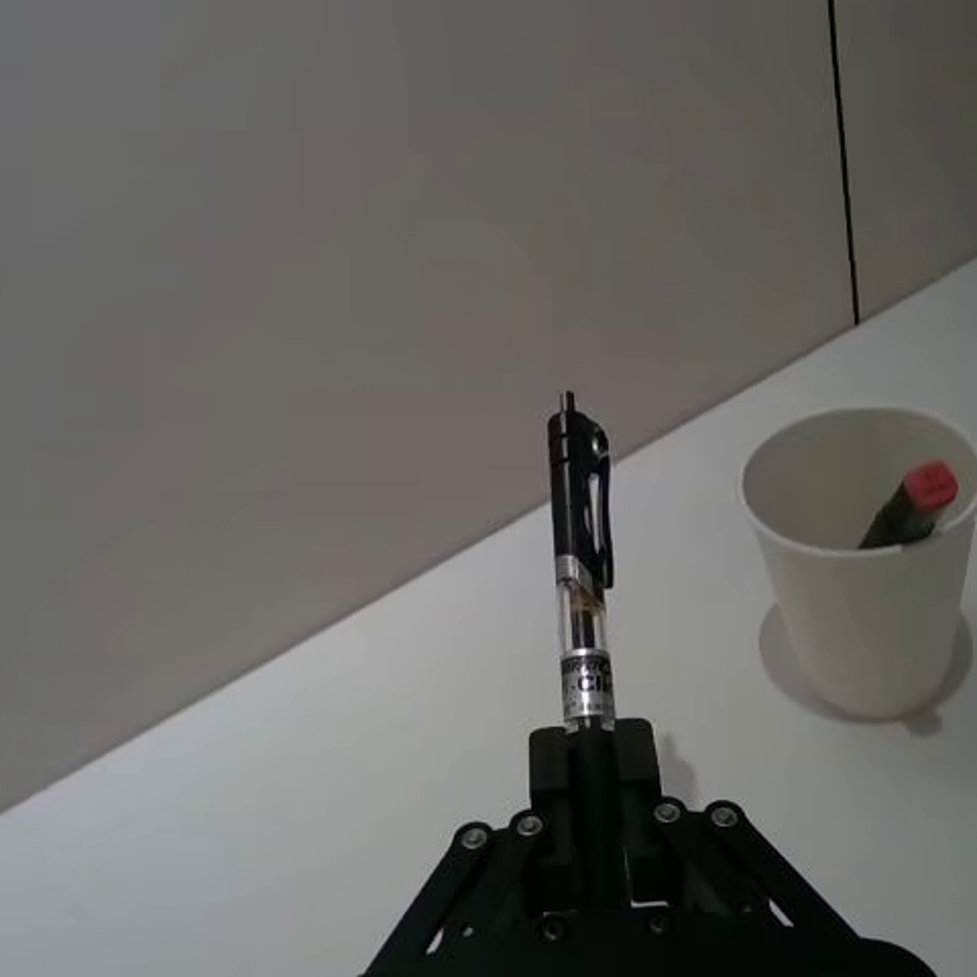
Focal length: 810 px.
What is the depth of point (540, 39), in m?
0.40
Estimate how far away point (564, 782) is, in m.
0.16
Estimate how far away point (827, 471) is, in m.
0.34
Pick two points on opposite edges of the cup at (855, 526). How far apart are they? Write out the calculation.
Real span: about 12.5 cm
Endpoints: (818, 694), (882, 406)
Span in the image = sqrt((882 - 818)^2 + (694 - 406)^2) = 295 px
